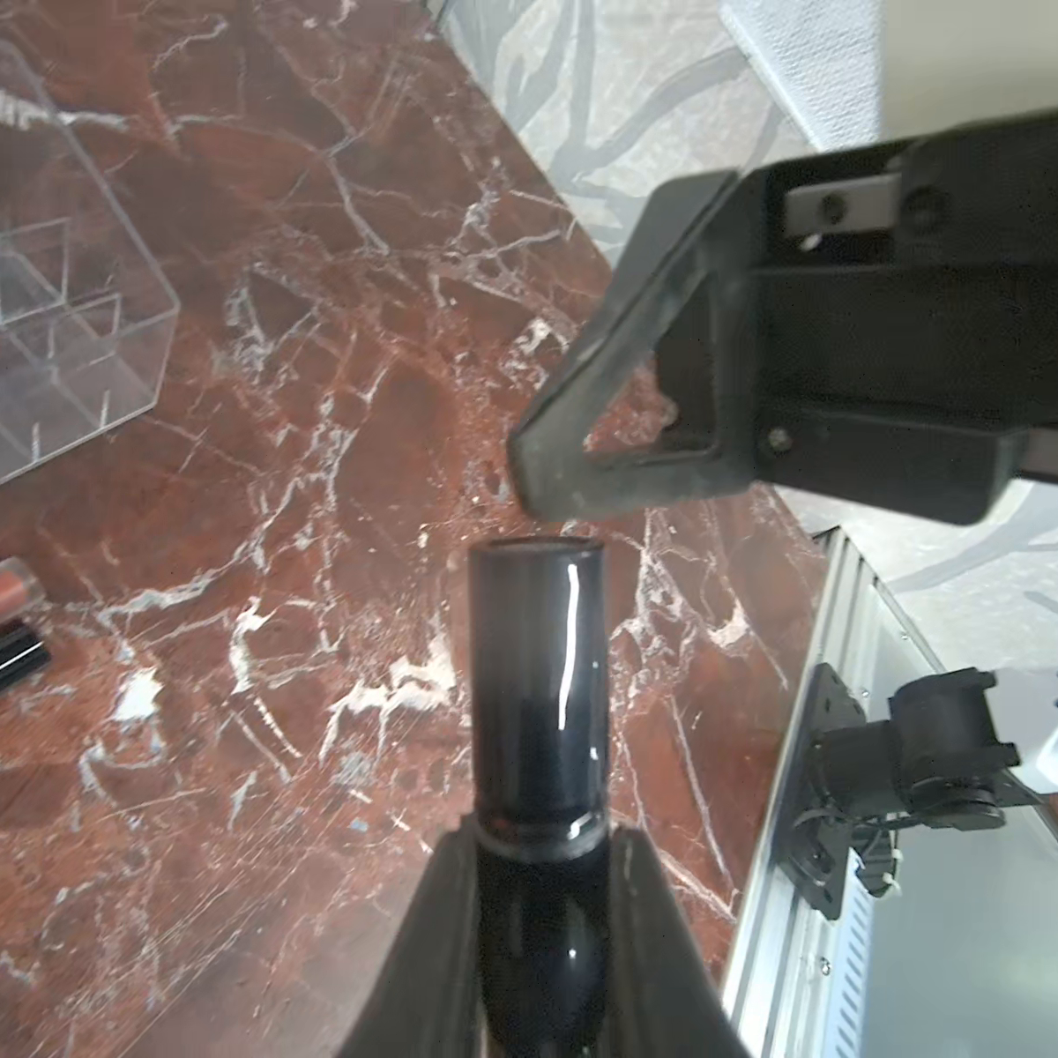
**Question:** How wide is the black tube at [540, 622], so I know how far to open the claw (millimeters)? Leave out the unit.
**Answer:** 18

